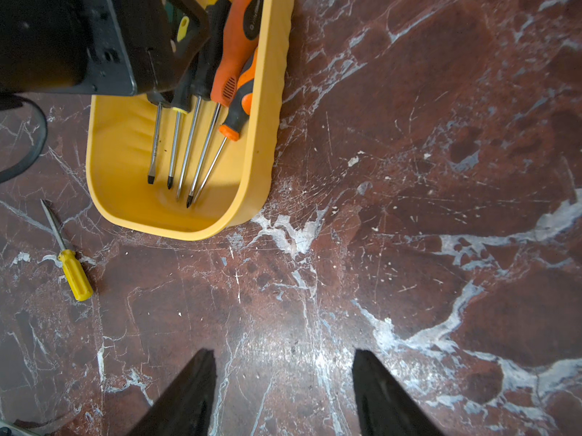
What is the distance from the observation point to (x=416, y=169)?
7.40 inches

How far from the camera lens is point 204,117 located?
245 mm

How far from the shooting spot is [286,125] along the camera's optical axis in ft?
0.727

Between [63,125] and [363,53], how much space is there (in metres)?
0.392

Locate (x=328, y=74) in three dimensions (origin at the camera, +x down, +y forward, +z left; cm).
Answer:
(-11.3, 21.0, -3.1)

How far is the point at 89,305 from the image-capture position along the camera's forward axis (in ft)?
0.990

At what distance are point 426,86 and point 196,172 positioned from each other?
0.206 meters

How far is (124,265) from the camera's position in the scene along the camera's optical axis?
0.928 ft

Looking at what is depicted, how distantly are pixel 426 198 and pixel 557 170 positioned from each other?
0.074 meters

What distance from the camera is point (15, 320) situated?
35.5 centimetres

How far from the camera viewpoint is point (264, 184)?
0.643 feet

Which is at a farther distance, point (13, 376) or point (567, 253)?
point (13, 376)

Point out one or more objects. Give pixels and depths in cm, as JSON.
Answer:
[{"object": "small yellow-handled screwdriver", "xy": [75, 271], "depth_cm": 29.2}]

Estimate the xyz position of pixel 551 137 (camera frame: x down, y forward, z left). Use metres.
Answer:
(-0.048, 0.164, -0.166)

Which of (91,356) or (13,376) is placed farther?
(13,376)

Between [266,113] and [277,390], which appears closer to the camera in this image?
[266,113]

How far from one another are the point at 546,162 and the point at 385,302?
134 millimetres

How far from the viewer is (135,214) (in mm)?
212
